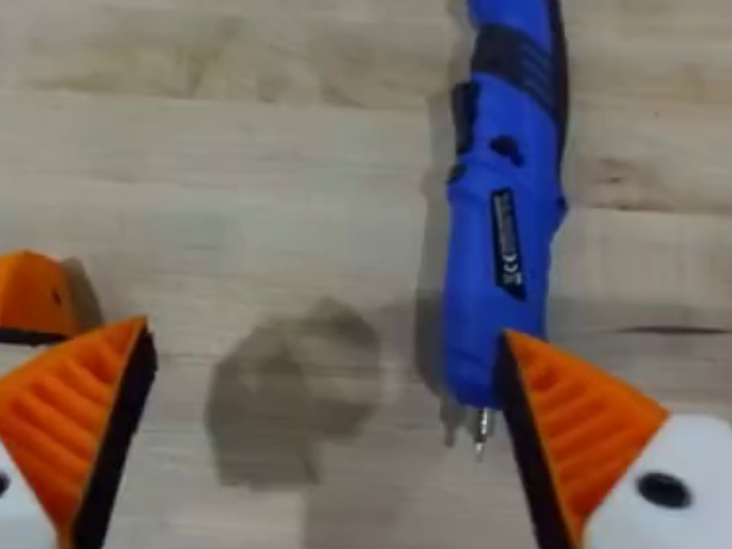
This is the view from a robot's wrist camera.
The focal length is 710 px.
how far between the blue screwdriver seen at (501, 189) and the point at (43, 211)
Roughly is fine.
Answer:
about 23 cm
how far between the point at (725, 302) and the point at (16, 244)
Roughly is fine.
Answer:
about 36 cm
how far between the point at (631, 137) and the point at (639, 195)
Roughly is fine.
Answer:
about 3 cm
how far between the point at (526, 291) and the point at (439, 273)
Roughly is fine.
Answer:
about 5 cm
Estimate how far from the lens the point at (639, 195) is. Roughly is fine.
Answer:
about 37 cm
